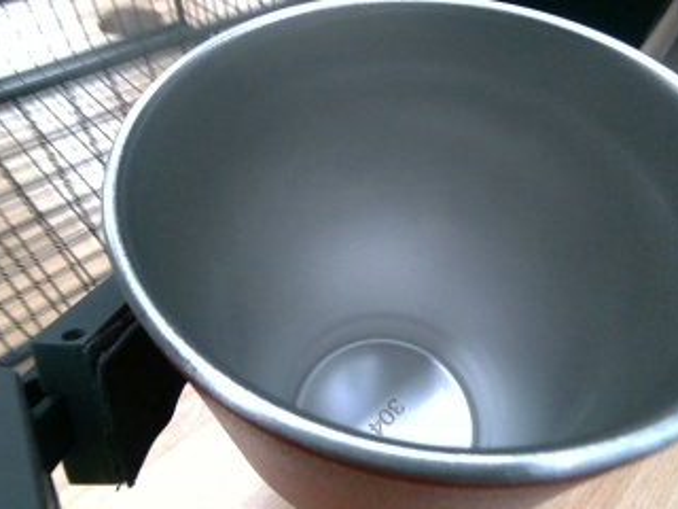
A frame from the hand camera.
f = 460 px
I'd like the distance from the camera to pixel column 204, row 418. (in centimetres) 17.6 cm
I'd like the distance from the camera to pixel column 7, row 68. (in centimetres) 32.0 cm
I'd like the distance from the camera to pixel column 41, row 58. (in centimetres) 33.1 cm
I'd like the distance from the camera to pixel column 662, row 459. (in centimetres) 16.8 cm
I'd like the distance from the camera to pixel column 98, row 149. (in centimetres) 27.1 cm
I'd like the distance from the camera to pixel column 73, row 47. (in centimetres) 34.1 cm
